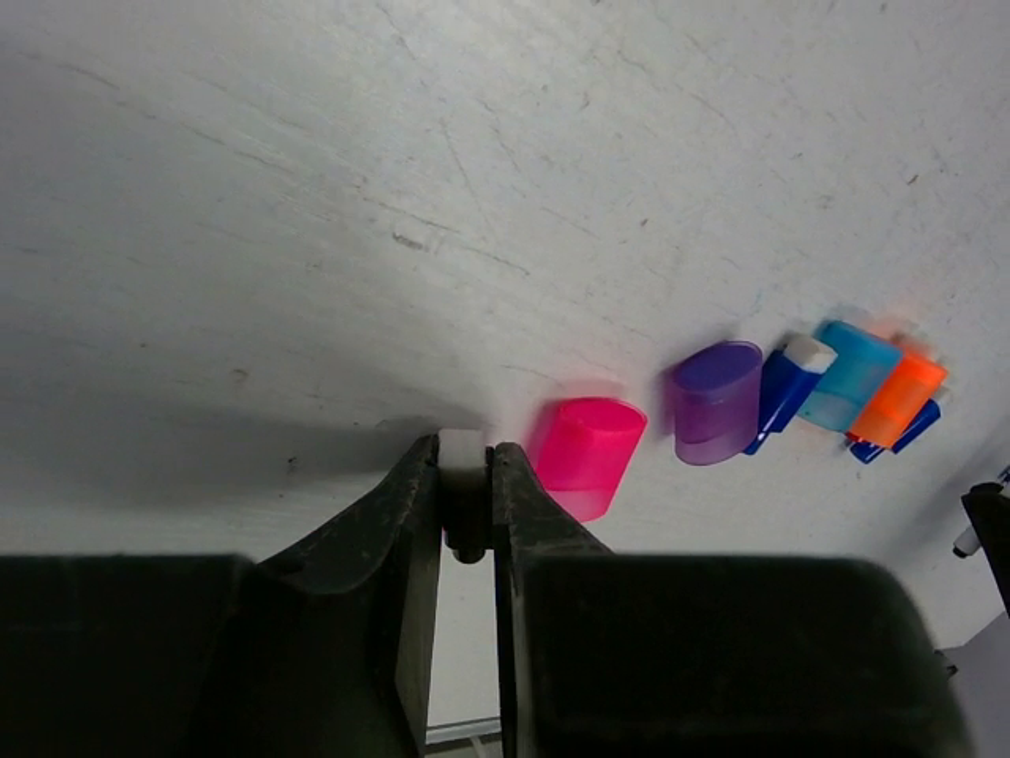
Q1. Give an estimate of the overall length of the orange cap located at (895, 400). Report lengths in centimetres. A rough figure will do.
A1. 3

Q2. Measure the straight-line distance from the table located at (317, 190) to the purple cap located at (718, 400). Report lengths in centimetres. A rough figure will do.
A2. 11

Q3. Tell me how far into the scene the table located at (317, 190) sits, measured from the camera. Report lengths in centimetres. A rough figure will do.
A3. 10

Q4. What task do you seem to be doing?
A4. You seem to be handling small pen-like parts and colourful plastic caps on a white surface.

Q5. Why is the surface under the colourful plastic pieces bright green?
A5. The surface isn't green; it is whitish with scuffs and dark marks.

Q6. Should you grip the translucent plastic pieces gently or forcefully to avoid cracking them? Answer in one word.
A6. Gently

